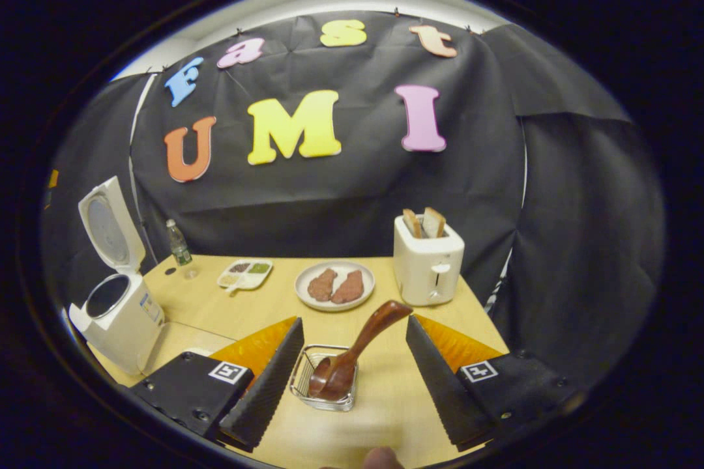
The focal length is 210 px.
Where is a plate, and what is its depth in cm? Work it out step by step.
Location: (302, 283)
Opposite edges: (295, 285), (374, 285)
Size in the image = 374 − 295 = 79 px
True size ≈ 19.9 cm
Distance = focal length × true size ÷ size in the image = 210 × 19.9 ÷ 79 = 52.9 cm
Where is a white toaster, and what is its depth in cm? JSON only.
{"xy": [426, 267], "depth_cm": 37.8}
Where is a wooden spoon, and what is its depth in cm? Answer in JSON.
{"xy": [355, 351], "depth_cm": 20.4}
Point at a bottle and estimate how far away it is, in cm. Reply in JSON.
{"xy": [178, 245], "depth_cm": 50.2}
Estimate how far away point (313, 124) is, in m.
0.640
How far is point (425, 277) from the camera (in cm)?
38.6
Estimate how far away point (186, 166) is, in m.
0.638
